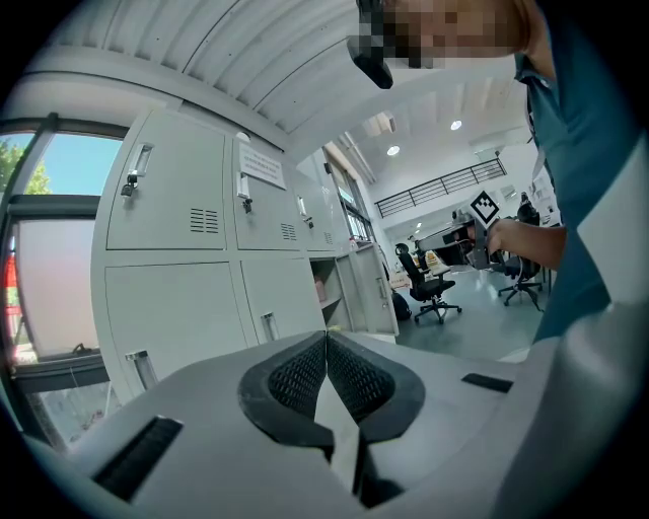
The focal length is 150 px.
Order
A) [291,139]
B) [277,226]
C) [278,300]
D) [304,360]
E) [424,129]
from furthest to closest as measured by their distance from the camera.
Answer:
[424,129], [291,139], [277,226], [278,300], [304,360]

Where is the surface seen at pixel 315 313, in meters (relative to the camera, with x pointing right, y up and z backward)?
(-0.032, -0.221, -0.561)

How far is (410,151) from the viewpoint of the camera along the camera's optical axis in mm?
5356

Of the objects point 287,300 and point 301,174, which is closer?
point 287,300

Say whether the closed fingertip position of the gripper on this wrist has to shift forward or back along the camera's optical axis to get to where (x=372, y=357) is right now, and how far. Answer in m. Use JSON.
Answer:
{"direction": "back", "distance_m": 0.045}

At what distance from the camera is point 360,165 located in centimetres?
580.7

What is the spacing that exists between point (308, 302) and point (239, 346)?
0.935 feet

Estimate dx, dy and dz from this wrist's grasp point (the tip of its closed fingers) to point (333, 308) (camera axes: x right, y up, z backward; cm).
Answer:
(4.2, -25.4, -74.9)

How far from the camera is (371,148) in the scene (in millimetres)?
5272

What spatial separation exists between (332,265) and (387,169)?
23.363ft

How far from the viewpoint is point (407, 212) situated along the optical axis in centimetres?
615.1

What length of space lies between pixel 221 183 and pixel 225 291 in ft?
1.010

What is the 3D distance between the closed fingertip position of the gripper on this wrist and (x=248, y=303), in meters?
0.327

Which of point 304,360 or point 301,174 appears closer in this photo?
point 304,360

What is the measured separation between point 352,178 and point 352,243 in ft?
19.263

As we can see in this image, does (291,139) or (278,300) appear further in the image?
(291,139)

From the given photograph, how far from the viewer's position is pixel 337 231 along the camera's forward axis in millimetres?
1095

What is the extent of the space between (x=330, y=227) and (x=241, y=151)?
58.7 centimetres

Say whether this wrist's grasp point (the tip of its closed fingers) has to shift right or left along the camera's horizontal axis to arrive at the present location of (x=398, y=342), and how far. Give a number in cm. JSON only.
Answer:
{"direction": "right", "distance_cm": 93.7}

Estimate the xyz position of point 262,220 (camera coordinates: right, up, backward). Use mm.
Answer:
(-205, 117, -477)

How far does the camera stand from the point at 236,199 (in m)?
0.410

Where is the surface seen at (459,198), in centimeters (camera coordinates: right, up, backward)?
(583.2, 249.0, -509.3)

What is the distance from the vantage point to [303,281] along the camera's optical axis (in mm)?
560

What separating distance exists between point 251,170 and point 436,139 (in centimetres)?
804.5

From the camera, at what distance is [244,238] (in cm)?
40.5

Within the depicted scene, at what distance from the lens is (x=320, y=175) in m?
2.357

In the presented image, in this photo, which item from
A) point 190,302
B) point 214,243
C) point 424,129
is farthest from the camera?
point 424,129
